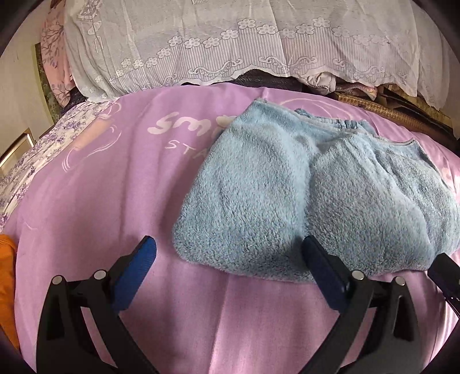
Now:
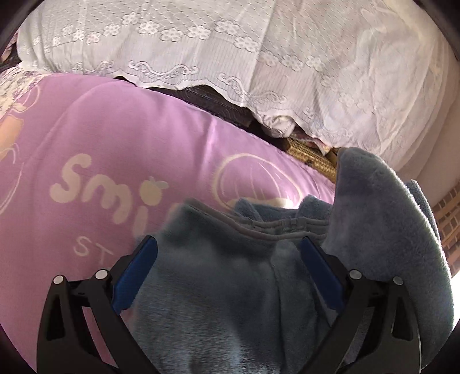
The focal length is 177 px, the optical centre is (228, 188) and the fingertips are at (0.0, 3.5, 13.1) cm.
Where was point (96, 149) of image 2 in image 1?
[181, 109]
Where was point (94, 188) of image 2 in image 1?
[182, 122]
